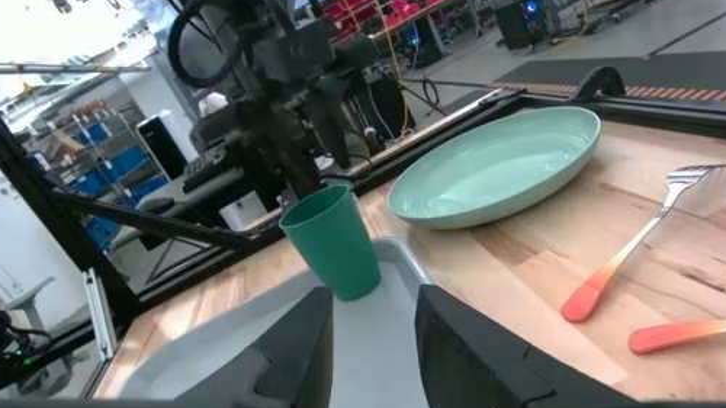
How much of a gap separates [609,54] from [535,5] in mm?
1517

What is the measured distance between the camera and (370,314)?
45.5 cm

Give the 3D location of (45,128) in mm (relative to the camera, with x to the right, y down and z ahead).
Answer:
(-3314, -791, 4692)

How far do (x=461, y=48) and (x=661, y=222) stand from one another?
6178 mm

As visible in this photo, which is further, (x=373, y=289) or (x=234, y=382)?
(x=373, y=289)

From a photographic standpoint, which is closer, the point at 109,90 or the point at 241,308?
the point at 241,308

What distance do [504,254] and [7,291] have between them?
4570 millimetres

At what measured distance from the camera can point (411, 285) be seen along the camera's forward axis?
0.453 metres

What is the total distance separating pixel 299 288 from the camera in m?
0.571

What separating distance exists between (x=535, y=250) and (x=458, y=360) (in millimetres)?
381

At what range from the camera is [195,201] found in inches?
48.68

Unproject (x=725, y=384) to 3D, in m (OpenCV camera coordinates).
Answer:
(0.187, 0.094, 0.250)

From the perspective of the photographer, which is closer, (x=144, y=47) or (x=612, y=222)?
(x=612, y=222)

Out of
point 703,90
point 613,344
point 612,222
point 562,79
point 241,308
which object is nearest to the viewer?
point 613,344

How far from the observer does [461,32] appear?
598.6cm

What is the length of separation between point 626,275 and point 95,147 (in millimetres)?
5490

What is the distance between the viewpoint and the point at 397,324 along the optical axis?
0.422 metres

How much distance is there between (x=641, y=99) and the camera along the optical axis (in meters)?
0.583

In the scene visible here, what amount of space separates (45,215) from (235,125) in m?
0.528

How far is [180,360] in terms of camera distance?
557 mm

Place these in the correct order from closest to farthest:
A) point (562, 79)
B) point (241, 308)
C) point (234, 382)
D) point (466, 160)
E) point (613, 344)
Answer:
1. point (234, 382)
2. point (613, 344)
3. point (241, 308)
4. point (466, 160)
5. point (562, 79)

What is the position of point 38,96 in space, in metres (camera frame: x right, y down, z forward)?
(-3.380, -1.121, 4.684)

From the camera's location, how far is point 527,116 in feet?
2.180
